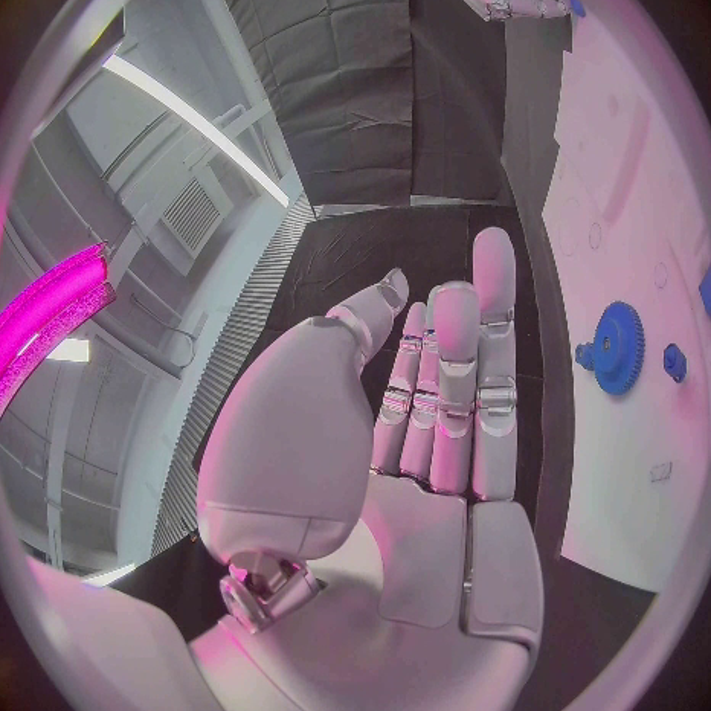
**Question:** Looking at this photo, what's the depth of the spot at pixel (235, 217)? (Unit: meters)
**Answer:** 1.78

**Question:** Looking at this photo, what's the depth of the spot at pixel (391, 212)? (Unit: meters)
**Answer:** 1.08

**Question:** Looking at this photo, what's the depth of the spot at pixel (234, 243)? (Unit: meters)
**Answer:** 1.64

